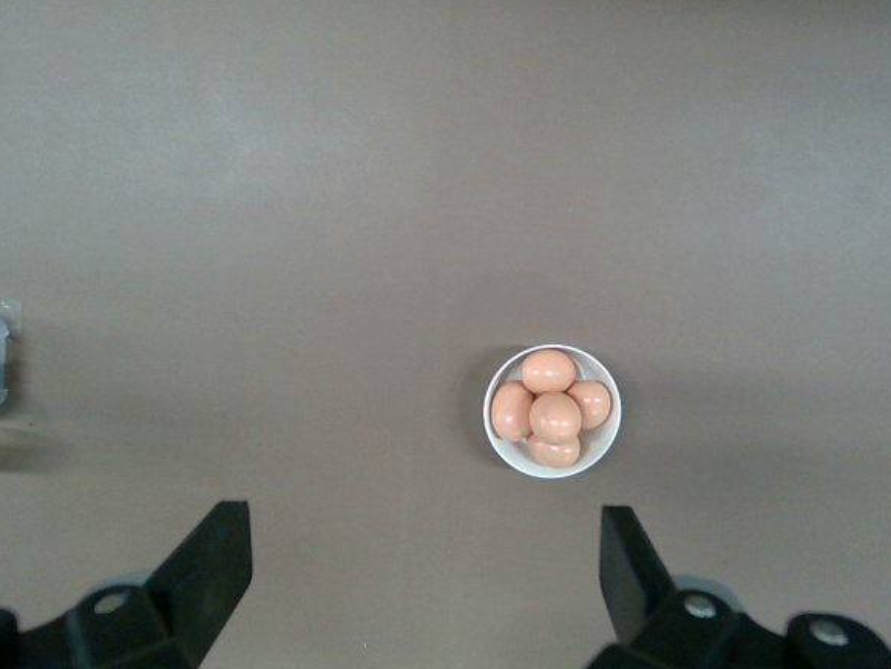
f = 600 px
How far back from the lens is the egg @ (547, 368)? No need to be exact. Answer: approximately 510 mm
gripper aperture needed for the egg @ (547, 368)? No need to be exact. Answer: approximately 47 mm
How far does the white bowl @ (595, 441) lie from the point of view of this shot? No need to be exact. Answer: approximately 526 mm
